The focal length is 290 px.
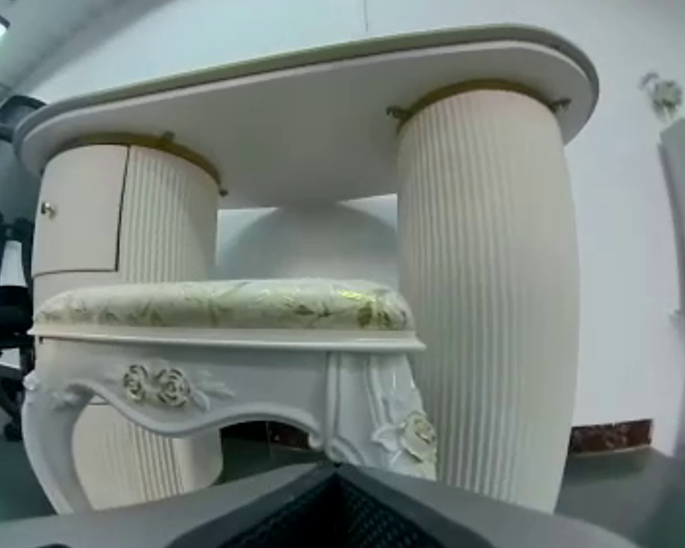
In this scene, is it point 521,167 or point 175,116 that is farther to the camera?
point 175,116

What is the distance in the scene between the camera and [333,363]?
0.512 feet

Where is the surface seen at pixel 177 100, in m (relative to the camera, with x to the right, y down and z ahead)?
(-0.234, -0.259, 0.376)

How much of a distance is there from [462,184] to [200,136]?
0.423 meters

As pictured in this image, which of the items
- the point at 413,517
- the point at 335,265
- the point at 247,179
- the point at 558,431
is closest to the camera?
the point at 413,517

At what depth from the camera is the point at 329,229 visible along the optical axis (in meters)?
0.840

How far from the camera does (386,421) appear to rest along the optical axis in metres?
0.140

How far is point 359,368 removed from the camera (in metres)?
0.153

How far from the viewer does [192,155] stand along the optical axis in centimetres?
51.0

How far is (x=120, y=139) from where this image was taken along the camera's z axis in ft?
1.370

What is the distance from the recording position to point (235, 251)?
87.3 centimetres

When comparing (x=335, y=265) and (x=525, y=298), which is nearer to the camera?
(x=525, y=298)

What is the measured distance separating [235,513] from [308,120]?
1.631ft

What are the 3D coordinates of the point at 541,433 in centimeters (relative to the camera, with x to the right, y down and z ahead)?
(24.2, 18.2, 28.3)

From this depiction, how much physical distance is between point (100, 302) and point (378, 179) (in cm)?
55.9

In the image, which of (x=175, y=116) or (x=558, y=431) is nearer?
(x=558, y=431)

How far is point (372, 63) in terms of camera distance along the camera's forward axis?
337 mm

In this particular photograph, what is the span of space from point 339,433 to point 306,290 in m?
0.082

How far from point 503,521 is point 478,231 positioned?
328 mm

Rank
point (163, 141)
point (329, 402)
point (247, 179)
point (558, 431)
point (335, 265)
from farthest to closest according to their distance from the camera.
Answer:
point (335, 265) > point (247, 179) > point (163, 141) > point (558, 431) > point (329, 402)

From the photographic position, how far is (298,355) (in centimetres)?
16.0

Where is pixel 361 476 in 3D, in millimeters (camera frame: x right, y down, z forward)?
(7, 70, 88)

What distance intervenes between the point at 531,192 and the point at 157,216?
54.9 centimetres
